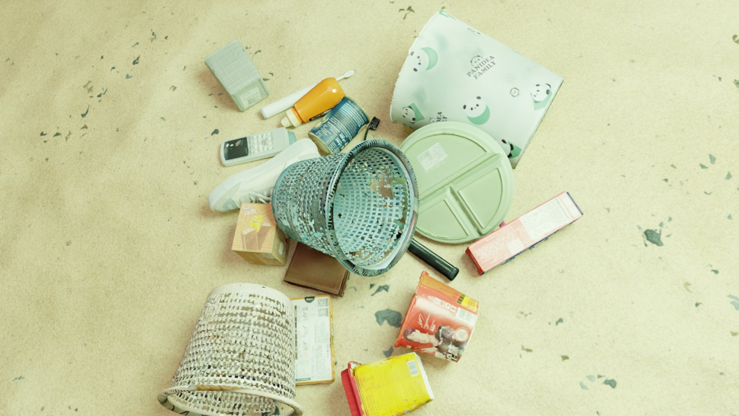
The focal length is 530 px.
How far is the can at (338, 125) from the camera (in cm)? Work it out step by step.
Endpoints: (360, 106), (318, 148)
Real size ≈ 12.1 cm
Size in the image = sqrt((360 - 318)^2 + (148 - 106)^2) = 59 px
Depth = focal length * real size / size in the image = 530 * 12.1 / 59 = 108.7 cm
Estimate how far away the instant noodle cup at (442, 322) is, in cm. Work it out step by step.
Endpoints: (426, 271), (396, 347)
Real size ≈ 13.6 cm
Size in the image = sqrt((426 - 396)^2 + (347 - 271)^2) = 82 px
Depth = focal length * real size / size in the image = 530 * 13.6 / 82 = 87.9 cm
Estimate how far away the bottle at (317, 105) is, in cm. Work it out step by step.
Endpoints: (282, 126), (338, 81)
Real size ≈ 15.2 cm
Size in the image = sqrt((338 - 282)^2 + (126 - 81)^2) = 72 px
Depth = focal length * real size / size in the image = 530 * 15.2 / 72 = 111.9 cm
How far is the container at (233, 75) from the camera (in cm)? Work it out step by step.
Endpoints: (220, 48), (255, 104)
Real size ≈ 14.4 cm
Size in the image = sqrt((255 - 220)^2 + (104 - 48)^2) = 66 px
Depth = focal length * real size / size in the image = 530 * 14.4 / 66 = 115.6 cm
